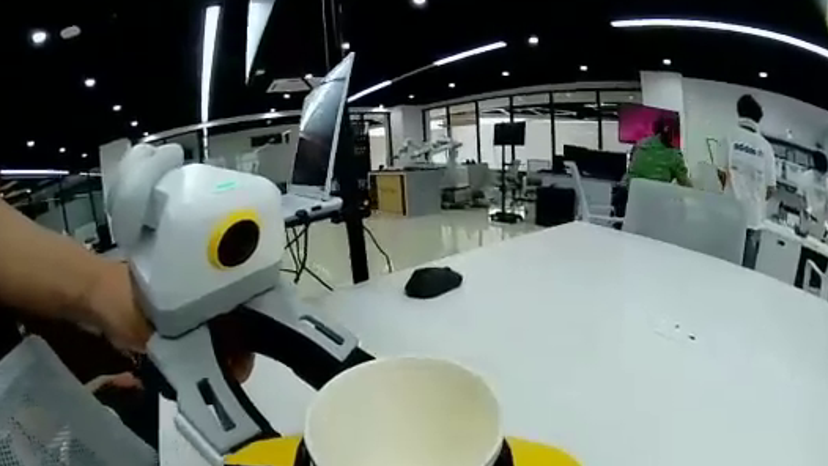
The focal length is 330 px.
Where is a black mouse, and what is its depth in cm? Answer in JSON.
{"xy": [428, 281], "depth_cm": 53.5}
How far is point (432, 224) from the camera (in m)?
4.516
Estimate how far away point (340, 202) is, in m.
0.503
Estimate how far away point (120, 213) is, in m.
0.103
